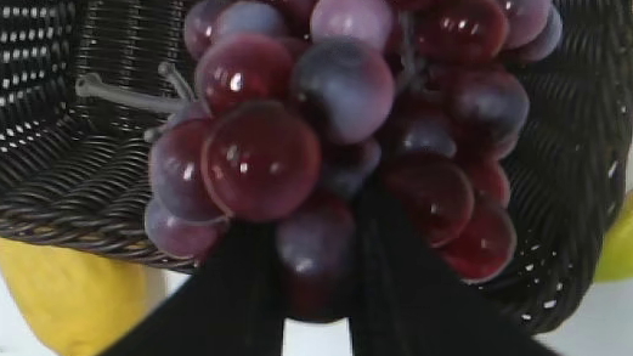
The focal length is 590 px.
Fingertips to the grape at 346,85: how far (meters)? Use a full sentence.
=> From the end effector fingertips to the grape at 346,85 it is 0.036 m.
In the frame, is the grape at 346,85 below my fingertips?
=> No.
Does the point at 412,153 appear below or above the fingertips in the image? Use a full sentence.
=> In the image, the point at 412,153 is above the fingertips.
